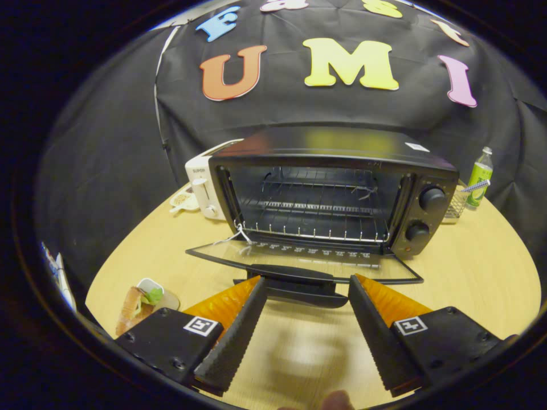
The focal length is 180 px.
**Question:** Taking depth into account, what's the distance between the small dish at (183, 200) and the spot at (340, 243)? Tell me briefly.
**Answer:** approx 0.473 metres

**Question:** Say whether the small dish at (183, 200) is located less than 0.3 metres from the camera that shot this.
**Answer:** No.

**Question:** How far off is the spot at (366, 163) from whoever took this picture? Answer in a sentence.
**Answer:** The depth is 0.171 metres.

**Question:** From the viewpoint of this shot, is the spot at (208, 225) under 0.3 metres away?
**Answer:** No.

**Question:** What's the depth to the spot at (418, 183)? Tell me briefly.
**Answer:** Estimated at 0.158 metres.

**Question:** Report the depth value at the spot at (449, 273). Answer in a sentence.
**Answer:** I'd say 0.176 metres.

